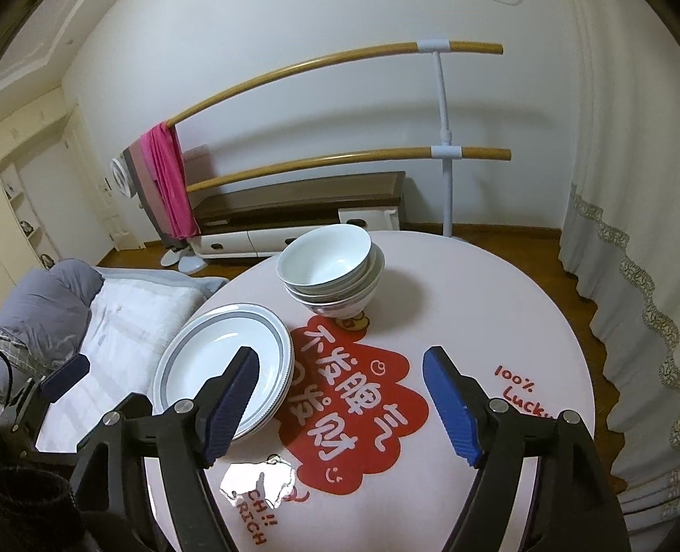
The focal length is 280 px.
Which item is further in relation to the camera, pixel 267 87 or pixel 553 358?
pixel 267 87

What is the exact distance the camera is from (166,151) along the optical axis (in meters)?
1.302

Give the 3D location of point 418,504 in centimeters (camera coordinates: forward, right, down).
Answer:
(17.0, 6.8, 19.9)

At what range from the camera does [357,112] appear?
3.978ft

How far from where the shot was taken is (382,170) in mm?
1422

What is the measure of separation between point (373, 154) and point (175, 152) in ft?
4.028

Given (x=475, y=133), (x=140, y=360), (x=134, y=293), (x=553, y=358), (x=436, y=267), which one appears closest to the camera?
(x=553, y=358)

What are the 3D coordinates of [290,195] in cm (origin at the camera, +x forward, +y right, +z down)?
(144.9, -26.9, -44.1)

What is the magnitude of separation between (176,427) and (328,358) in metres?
0.259

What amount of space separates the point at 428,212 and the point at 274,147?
0.984m

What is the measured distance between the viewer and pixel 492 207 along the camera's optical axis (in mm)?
1362

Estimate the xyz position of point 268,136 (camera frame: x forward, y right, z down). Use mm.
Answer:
(1411, -413, -813)

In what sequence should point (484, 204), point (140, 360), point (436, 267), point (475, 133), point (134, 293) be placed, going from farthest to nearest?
point (484, 204) → point (475, 133) → point (134, 293) → point (140, 360) → point (436, 267)

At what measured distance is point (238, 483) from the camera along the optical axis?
20.8cm

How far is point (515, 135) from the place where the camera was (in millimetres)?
1046

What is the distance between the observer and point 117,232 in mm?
2622

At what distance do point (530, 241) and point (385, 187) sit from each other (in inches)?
36.78

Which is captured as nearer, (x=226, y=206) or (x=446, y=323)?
(x=446, y=323)

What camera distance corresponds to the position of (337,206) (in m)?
1.285

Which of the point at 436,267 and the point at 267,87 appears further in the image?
the point at 267,87

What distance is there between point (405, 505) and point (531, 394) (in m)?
0.167

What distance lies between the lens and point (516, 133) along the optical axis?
103.8 centimetres

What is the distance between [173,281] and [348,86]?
1.191m
